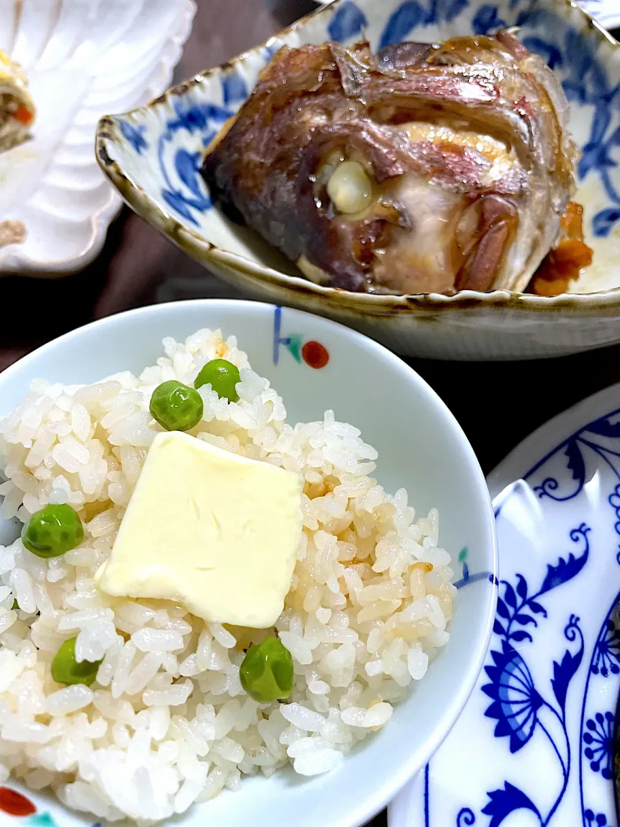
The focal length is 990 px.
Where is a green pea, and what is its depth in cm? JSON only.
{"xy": [267, 670], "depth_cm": 13.6}
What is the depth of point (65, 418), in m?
0.15
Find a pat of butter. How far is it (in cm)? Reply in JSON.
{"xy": [208, 532], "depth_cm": 14.3}
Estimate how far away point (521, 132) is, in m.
0.18
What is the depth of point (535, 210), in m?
0.18
